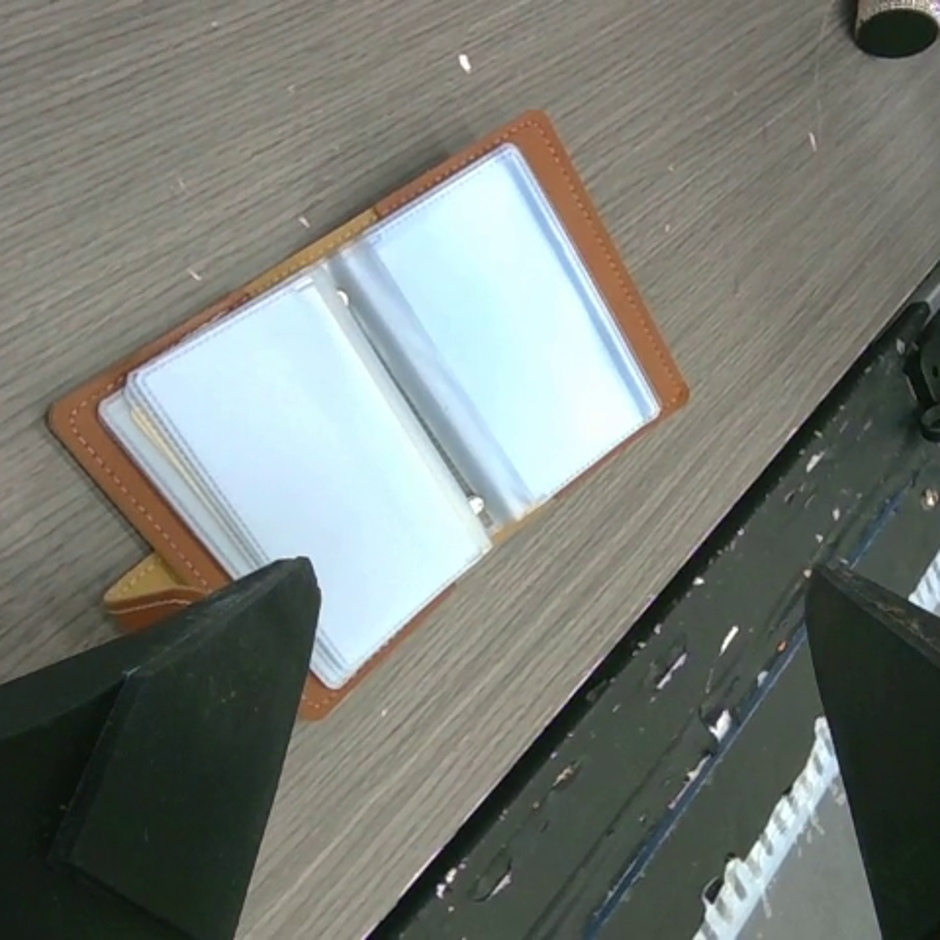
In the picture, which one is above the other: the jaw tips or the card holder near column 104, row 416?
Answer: the card holder near column 104, row 416
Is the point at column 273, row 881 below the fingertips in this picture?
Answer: yep
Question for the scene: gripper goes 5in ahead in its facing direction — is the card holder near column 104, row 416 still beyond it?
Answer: nope
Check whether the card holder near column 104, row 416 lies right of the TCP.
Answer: nope
